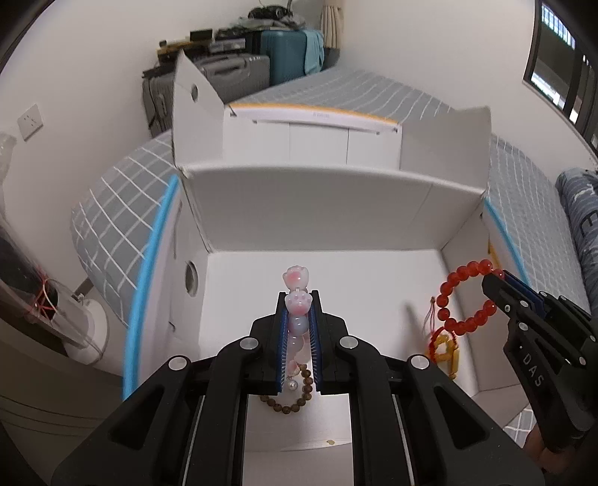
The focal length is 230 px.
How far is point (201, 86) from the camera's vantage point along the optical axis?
20.4 centimetres

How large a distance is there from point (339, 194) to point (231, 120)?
275 millimetres

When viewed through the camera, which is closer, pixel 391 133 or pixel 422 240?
pixel 422 240

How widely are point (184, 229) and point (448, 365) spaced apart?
31.9cm

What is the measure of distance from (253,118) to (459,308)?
0.443 m

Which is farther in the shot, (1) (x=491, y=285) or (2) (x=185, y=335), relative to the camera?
(2) (x=185, y=335)

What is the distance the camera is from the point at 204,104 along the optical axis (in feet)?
0.732

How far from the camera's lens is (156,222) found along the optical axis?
135 mm

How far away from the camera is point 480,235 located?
217mm

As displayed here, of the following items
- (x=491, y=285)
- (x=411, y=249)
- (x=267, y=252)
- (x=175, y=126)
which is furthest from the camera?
(x=411, y=249)

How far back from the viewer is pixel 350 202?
0.706ft

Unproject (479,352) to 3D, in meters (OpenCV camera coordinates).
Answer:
(0.231, 0.136, 0.198)

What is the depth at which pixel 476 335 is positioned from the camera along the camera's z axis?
0.689 feet

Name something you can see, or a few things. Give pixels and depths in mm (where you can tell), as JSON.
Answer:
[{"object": "pink bead bracelet", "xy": [296, 295]}, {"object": "brown bead bracelet", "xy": [287, 402]}, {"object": "open white box", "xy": [318, 209], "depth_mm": 220}]

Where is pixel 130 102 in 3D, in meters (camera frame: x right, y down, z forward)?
(-0.599, -0.512, 0.535)

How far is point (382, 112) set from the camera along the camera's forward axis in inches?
26.71

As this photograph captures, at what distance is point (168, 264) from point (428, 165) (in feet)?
1.279

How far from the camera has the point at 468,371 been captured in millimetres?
196
